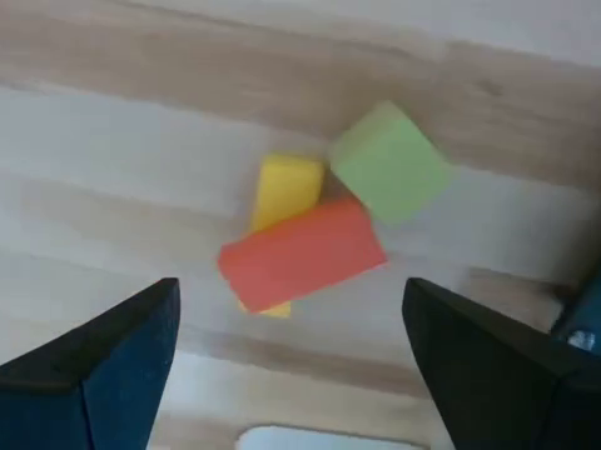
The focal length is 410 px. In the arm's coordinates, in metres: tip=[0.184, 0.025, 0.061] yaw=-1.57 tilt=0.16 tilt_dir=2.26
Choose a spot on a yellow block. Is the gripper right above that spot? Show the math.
Yellow block: at (287, 191)
Going straight down, the gripper lands at: (299, 216)
Gap right in the picture: about -0.005 m
Gap up in the picture: about 0.006 m
Picture right, in the arm's axes = (cos(yaw), sin(yaw)) = (cos(-1.57), sin(-1.57)) = (0.001, -1.000)
Picture up, in the arm's axes = (-sin(yaw), cos(yaw)) = (1.000, 0.001)
Move = gap right * picture right + gap up * picture up = -0.005 * (0.001, -1.000) + 0.006 * (1.000, 0.001) = (0.006, 0.005) m
Target = tip + move = (0.184, 0.025) + (0.006, 0.005) = (0.190, 0.030) m
Distance to move = sqrt(0.006^2 + 0.005^2) = 0.008 m
Lined up (within 0.02 m)? 0.008 < 0.02, so yes
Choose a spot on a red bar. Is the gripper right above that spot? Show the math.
Red bar: at (303, 255)
Going straight down, the gripper lands at: (299, 216)
Gap right in the picture: about 0.003 m
Gap up in the picture: about -0.015 m
Picture right, in the arm's axes = (cos(yaw), sin(yaw)) = (cos(-1.57), sin(-1.57)) = (0.001, -1.000)
Picture up, in the arm's axes = (-sin(yaw), cos(yaw)) = (1.000, 0.001)
Move = gap right * picture right + gap up * picture up = 0.003 * (0.001, -1.000) + (-0.015) * (1.000, 0.001) = (-0.015, -0.003) m
Target = tip + move = (0.184, 0.025) + (-0.015, -0.003) = (0.169, 0.022) m
Distance to move = sqrt((-0.015)^2 + (-0.003)^2) = 0.015 m
Lined up (within 0.02 m)? 0.015 < 0.02, so yes
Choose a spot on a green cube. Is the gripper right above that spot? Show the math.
Green cube: at (391, 164)
Going straight down, the gripper lands at: (299, 216)
Gap right in the picture: about 0.031 m
Gap up in the picture: about 0.023 m
Picture right, in the arm's axes = (cos(yaw), sin(yaw)) = (cos(-1.57), sin(-1.57)) = (0.001, -1.000)
Picture up, in the arm's axes = (-sin(yaw), cos(yaw)) = (1.000, 0.001)
Move = gap right * picture right + gap up * picture up = 0.031 * (0.001, -1.000) + 0.023 * (1.000, 0.001) = (0.023, -0.031) m
Target = tip + move = (0.184, 0.025) + (0.023, -0.031) = (0.207, -0.006) m
Distance to move = sqrt(0.023^2 + (-0.031)^2) = 0.039 m
Lined up (within 0.02 m)? 0.039 >= 0.02, so no
